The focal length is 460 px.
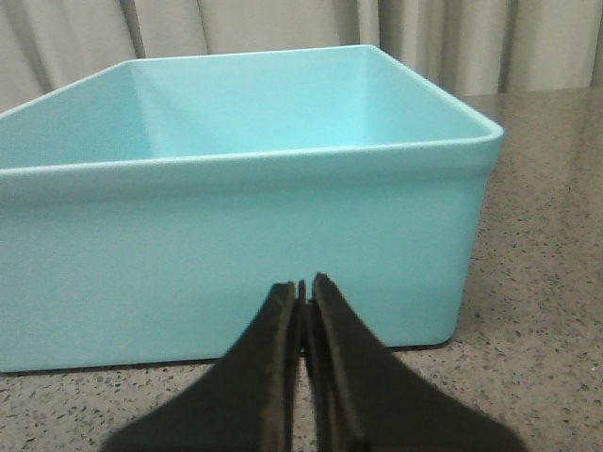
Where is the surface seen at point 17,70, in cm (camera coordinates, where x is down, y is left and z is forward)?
(-18.3, 38.6, 63.2)

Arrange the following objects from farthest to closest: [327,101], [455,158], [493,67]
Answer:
[493,67], [327,101], [455,158]

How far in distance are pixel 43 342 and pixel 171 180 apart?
103 mm

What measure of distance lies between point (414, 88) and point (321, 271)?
14.7cm

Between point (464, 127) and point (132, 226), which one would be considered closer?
point (132, 226)

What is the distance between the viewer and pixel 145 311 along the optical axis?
19.7cm

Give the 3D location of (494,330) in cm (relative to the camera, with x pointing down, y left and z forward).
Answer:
(6.0, -9.2, 22.3)

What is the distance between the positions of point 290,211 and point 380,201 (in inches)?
1.34

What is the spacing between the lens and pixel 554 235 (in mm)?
300

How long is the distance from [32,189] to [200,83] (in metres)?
0.31

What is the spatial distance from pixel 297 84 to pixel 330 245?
0.31 m

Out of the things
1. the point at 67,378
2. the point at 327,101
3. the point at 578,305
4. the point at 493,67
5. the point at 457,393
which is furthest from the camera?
the point at 493,67

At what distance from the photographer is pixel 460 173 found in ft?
0.55

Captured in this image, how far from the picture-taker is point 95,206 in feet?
0.56

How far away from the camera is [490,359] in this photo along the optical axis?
8.13 inches

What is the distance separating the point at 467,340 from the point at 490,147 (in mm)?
100

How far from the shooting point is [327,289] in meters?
0.11

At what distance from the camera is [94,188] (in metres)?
0.17

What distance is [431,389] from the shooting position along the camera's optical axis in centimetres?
7.0

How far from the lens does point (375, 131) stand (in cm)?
41.9

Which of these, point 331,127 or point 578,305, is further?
point 331,127

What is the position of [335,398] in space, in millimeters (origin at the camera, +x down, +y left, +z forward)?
(31, -5, 73)
